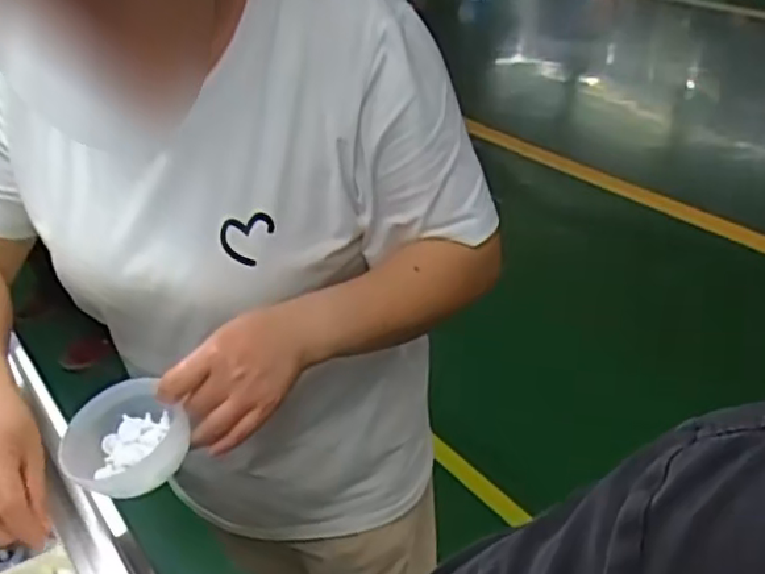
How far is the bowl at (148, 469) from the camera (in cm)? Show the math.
Opposite edges: (59, 444), (189, 443)
Real span ≈ 10.1 cm
Span in pixels = √((189 − 59)² + (444 − 443)²) = 130 px
Focal length ≈ 790 px
Distance from the camera = focal length × real span ÷ span in pixels = 790 × 10.1 ÷ 130 = 61.4 cm
